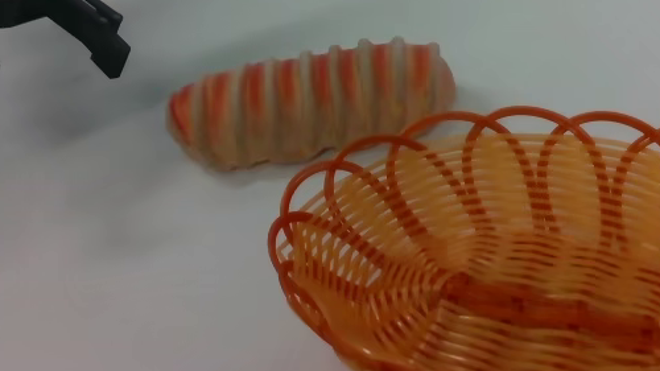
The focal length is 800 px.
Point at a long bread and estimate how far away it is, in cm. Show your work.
Location: (316, 94)
Edges: (172, 135), (452, 74)
Apparent size = √((452 - 172)² + (135 - 74)²) = 287 px
Physical size ≈ 14.9 cm
Depth = focal length × physical size / apparent size = 800 × 14.9 / 287 = 41.5 cm
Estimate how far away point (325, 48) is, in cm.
51.9
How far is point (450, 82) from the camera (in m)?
0.414
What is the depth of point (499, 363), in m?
0.290
